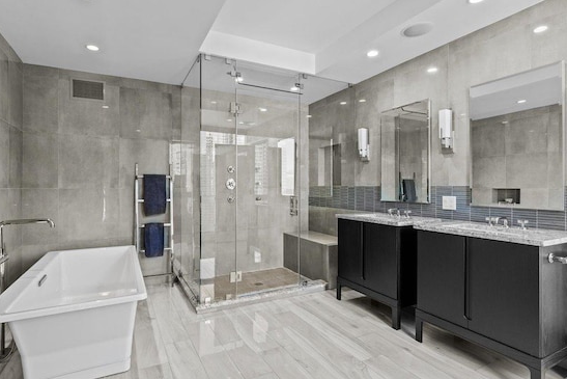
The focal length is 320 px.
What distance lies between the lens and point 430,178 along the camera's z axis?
3.17m

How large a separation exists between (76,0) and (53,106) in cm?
170

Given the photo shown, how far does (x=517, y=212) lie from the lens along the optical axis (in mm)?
2529

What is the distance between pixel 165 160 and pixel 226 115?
1202 mm

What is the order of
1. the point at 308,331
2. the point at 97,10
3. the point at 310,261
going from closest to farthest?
the point at 97,10 < the point at 308,331 < the point at 310,261

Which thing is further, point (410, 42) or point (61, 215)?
point (61, 215)

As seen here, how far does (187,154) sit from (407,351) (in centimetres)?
278

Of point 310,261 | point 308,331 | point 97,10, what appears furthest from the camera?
point 310,261

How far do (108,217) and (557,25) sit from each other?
442 centimetres

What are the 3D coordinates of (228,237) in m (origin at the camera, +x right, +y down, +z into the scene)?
(-0.59, 0.50, 3.42)

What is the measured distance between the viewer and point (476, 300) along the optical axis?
2.26m

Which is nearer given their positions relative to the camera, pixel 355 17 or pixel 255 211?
pixel 355 17

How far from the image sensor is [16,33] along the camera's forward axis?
261cm

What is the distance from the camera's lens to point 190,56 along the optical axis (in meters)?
3.19

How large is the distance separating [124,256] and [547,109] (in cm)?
390

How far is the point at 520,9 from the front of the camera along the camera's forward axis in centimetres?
238

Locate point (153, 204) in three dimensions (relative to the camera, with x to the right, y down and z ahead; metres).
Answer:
(-1.55, 0.17, 3.82)

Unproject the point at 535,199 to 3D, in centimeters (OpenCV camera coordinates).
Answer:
(181, 7, 241)

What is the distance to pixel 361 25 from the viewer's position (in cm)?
305

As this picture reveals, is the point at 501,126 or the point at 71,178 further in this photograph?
the point at 71,178

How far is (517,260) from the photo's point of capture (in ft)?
6.69

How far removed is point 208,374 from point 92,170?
2.67 metres

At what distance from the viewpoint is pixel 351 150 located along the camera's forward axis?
409 cm
